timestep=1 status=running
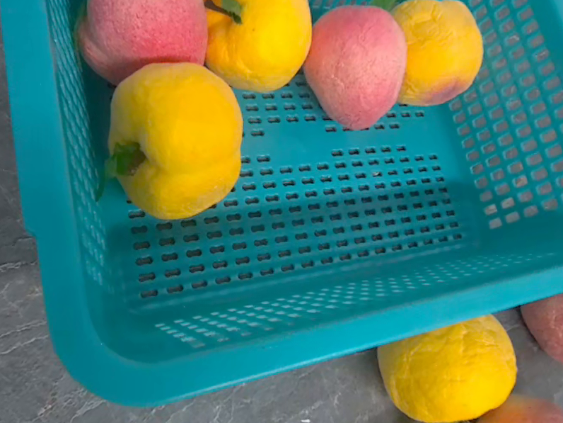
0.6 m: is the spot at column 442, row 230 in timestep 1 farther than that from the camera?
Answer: Nope
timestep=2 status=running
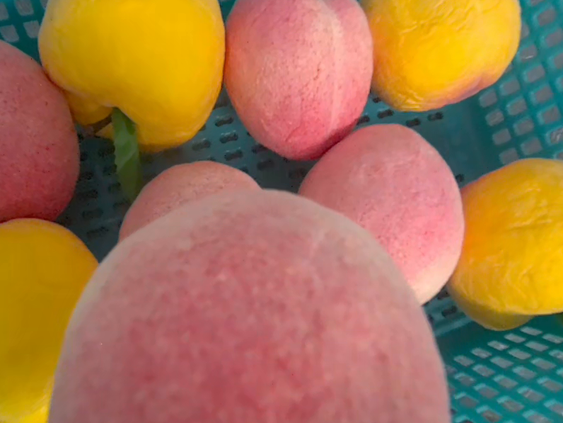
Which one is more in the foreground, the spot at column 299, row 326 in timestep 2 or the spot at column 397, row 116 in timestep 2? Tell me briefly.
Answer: The spot at column 299, row 326 in timestep 2 is closest.
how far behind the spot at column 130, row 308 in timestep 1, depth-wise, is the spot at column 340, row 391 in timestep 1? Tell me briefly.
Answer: 0.043 m behind.
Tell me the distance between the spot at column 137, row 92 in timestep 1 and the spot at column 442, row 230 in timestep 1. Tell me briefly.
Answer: It's about 0.256 m.
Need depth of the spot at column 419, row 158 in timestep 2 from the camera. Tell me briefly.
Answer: Around 0.196 m.
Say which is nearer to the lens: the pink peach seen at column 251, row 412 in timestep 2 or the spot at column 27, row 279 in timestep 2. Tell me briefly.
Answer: It looks like the pink peach seen at column 251, row 412 in timestep 2 is nearer.
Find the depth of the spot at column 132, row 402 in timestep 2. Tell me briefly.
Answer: That's 0.068 m.
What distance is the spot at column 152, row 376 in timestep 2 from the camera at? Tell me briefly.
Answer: It's 0.069 m away.
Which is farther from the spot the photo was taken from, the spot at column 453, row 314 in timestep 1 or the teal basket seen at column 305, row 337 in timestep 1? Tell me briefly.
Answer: the spot at column 453, row 314 in timestep 1
